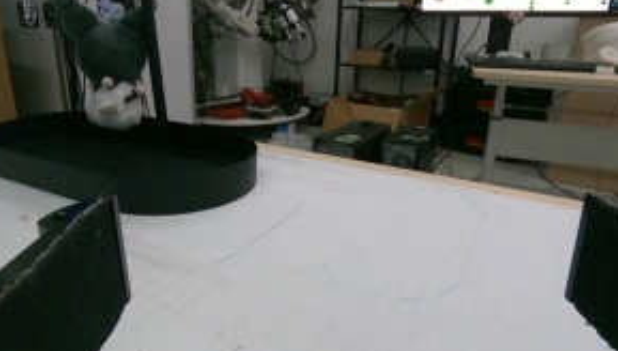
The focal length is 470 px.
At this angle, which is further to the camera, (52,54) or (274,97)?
(274,97)

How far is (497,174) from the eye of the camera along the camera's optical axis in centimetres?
239.1

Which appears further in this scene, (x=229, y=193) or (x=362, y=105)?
(x=362, y=105)

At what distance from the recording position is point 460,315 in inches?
9.41

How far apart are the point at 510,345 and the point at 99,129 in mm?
487

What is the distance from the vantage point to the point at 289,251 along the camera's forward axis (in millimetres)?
298

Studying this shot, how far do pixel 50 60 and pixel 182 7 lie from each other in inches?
27.43

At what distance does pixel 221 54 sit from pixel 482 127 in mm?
1759

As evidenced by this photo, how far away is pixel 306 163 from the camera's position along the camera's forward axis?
475 millimetres

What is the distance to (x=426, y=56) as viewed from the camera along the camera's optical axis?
2.94 meters

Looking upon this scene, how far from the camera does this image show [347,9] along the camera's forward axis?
3.33m

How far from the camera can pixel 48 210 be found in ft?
1.14

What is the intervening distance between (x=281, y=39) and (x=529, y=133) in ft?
6.12

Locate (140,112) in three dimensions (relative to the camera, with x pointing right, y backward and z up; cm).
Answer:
(-17.3, -47.3, 6.4)

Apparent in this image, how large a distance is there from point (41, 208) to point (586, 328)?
1.201 ft

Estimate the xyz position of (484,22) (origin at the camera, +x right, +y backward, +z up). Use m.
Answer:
(1.067, -2.891, 0.931)

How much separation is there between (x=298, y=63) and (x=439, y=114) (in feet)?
3.99

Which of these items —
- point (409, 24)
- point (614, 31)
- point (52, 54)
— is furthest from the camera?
point (409, 24)

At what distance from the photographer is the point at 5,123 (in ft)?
1.60

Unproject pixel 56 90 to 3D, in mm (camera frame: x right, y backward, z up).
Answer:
(-1193, -2174, 399)

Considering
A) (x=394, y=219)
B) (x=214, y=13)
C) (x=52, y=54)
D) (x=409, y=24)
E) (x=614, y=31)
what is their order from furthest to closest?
(x=409, y=24) > (x=214, y=13) > (x=52, y=54) > (x=614, y=31) > (x=394, y=219)

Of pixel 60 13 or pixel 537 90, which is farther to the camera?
pixel 537 90

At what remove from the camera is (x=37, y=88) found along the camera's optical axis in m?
2.22
